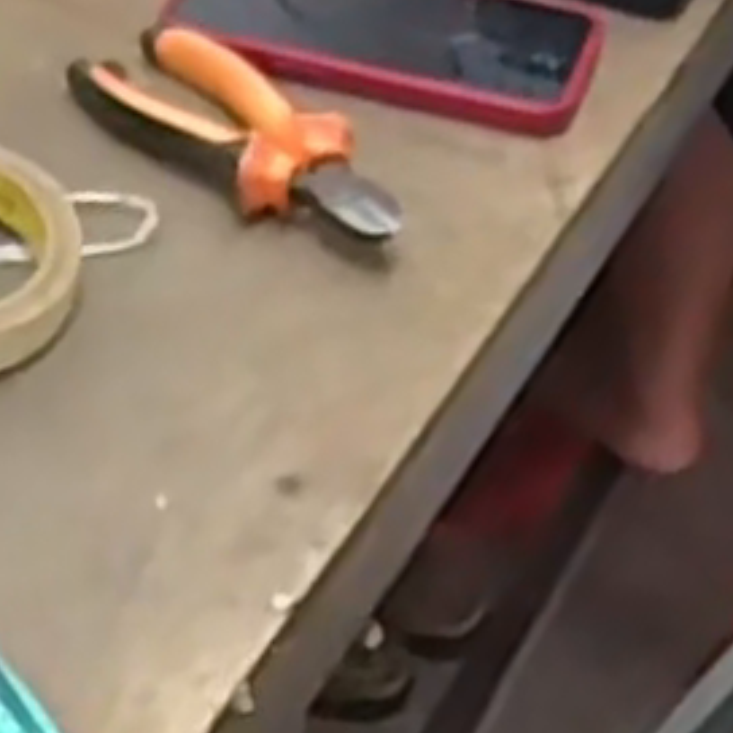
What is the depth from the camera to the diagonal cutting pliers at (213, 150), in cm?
68.8
